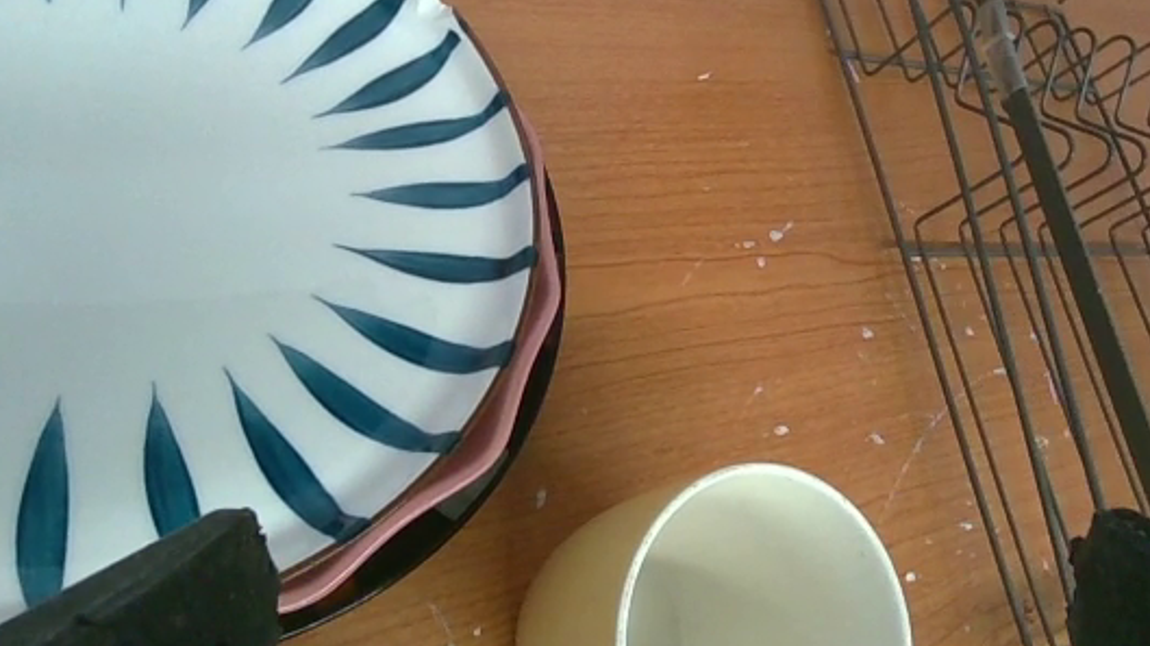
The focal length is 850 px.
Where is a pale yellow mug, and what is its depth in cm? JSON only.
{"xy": [722, 629], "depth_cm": 26.8}
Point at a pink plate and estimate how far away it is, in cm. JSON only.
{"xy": [525, 364], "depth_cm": 22.5}
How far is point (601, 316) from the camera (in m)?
0.319
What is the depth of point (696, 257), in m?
0.349
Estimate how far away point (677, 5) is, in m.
0.394
